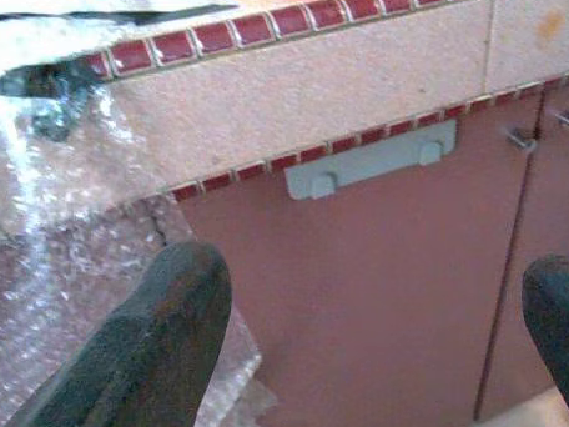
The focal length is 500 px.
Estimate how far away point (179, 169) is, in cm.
28.5
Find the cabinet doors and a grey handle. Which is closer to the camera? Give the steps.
Cabinet doors: at (383, 300), depth ≈ 53.4 cm
Grey handle: at (371, 167), depth ≈ 40.6 cm
Comparison: 40.6 < 53.4
Answer: grey handle
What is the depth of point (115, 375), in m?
0.063
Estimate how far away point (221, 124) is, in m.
0.281
